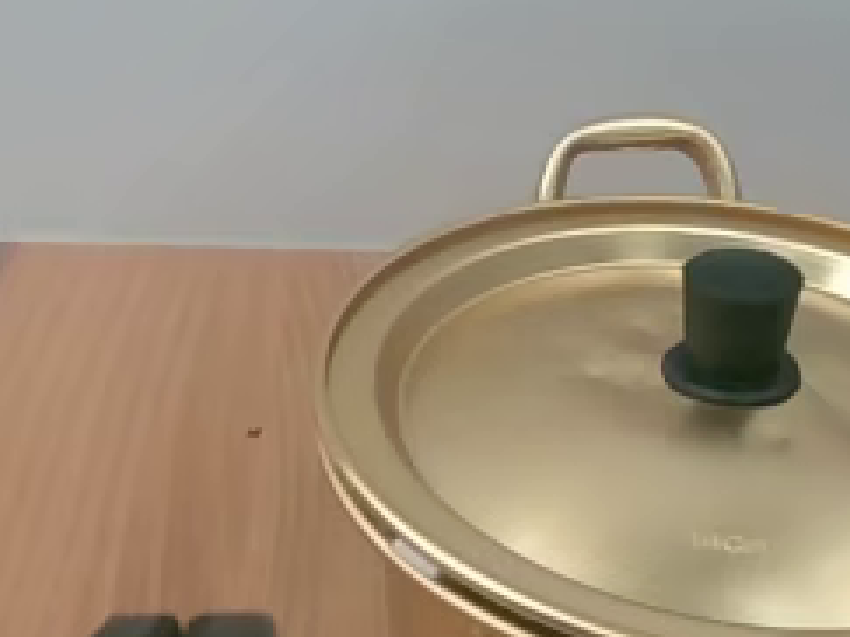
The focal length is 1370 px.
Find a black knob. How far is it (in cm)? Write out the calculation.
Position in the image: (743, 292)
Opposite edges: (729, 404), (735, 250)
Span in pixels = √((735 - 729)² + (404 - 250)²) = 154 px
Actual span ≈ 3.1 cm
Depth = focal length × actual span / span in pixels = 1370 × 3.1 / 154 = 27.6 cm
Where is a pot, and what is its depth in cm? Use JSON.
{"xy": [743, 502], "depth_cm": 25.2}
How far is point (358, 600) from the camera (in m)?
0.339
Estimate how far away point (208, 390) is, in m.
0.417
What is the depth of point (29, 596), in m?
0.337
